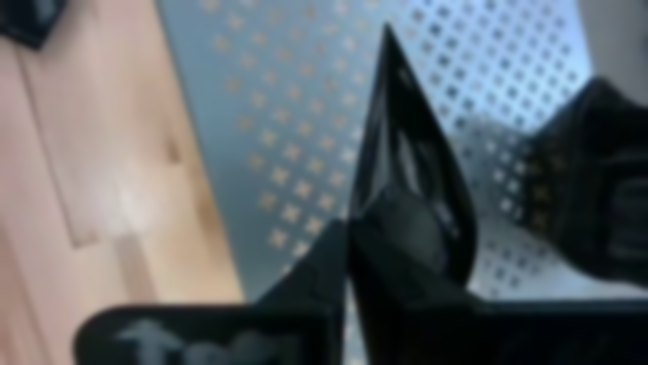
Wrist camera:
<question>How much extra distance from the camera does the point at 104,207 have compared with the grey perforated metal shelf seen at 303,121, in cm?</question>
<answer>10.6</answer>
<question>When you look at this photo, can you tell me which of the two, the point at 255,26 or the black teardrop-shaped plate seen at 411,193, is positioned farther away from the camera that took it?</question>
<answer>point at 255,26</answer>
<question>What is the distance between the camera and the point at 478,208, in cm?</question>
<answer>16.9</answer>
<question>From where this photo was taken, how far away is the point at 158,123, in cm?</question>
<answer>26.0</answer>
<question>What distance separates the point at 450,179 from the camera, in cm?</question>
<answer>10.9</answer>
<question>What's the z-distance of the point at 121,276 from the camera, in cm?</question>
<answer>24.8</answer>
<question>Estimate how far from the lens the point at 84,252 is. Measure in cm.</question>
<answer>24.1</answer>
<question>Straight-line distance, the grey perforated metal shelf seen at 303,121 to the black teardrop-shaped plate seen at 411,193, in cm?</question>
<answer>5.8</answer>
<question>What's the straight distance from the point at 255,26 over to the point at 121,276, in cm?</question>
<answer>21.7</answer>
